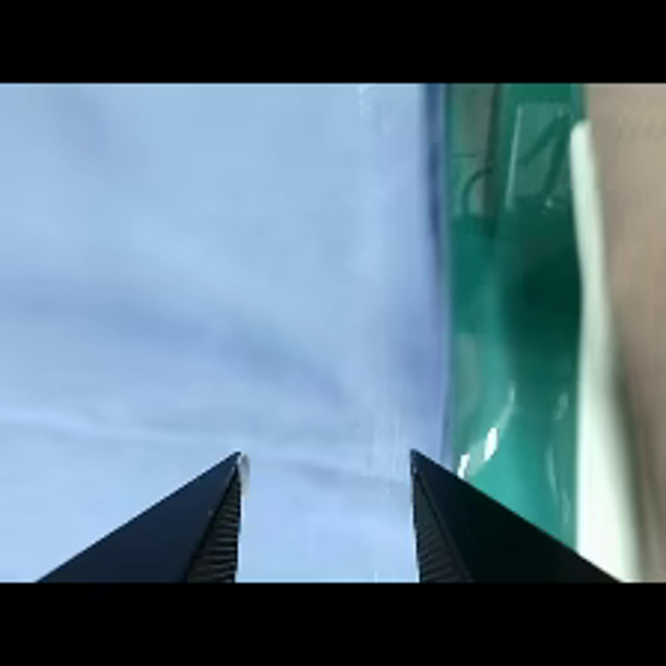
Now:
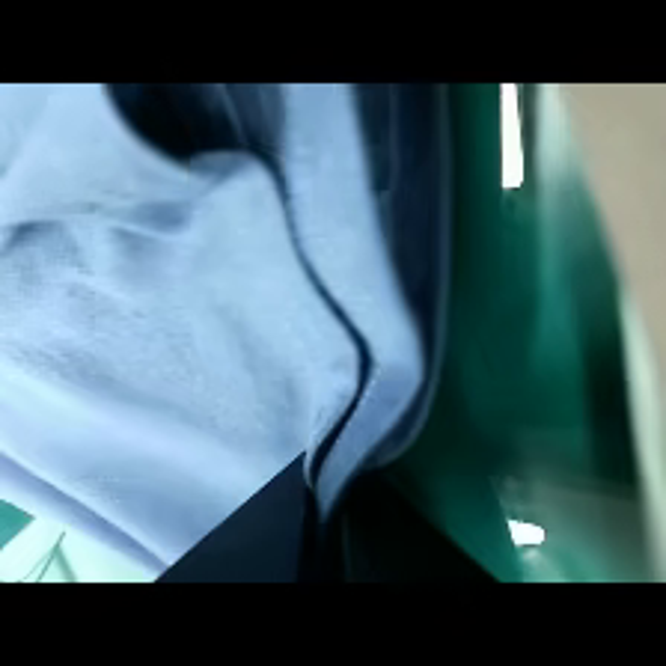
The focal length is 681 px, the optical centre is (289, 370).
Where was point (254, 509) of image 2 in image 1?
on the gripper
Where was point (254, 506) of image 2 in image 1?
on the gripper
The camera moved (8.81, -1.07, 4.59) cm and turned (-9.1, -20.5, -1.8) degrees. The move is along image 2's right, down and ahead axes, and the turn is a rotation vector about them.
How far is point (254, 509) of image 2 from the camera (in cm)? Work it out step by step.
In image 1: it moves with the camera, so can't triangulate
Depth by eye ≈ 13.2 cm
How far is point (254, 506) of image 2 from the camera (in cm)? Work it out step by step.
In image 1: it moves with the camera, so can't triangulate
Depth by eye ≈ 13.3 cm
